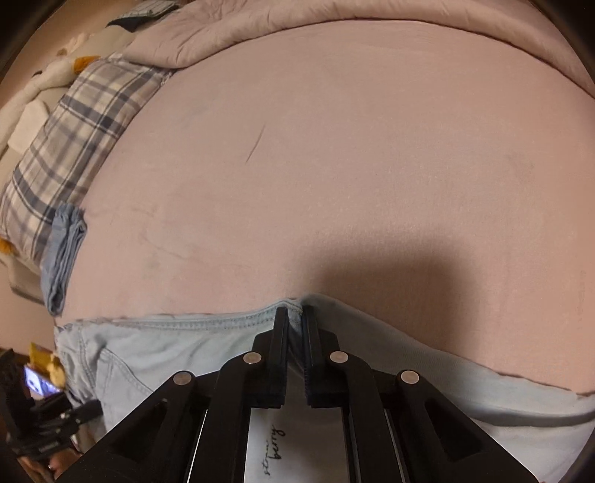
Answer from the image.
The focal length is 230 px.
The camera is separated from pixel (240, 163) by 173 millimetres.
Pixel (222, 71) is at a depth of 300 millimetres.
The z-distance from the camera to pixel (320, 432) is 85 millimetres.
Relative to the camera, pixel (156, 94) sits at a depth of 451 millimetres.
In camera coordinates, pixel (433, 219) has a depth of 106 millimetres.
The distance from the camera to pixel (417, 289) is 99 millimetres.
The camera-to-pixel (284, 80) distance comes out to 207 millimetres.
